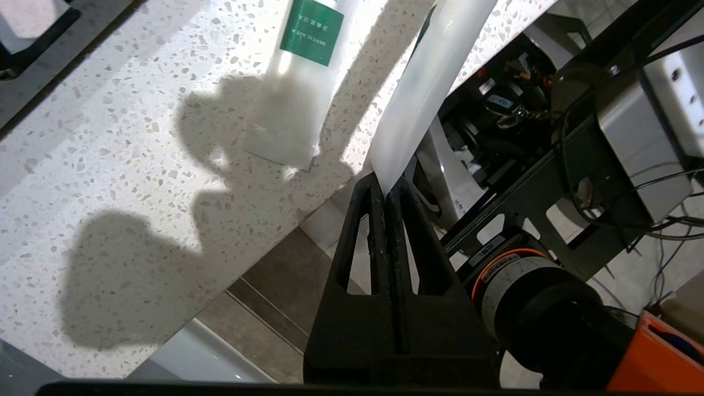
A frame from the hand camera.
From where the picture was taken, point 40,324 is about 221 mm away.
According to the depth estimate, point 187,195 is 215 mm from the camera.
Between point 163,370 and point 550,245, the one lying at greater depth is point 163,370.
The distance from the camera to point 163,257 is 223 mm.
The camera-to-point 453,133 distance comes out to 937 mm.
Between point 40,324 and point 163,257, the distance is 86 mm.
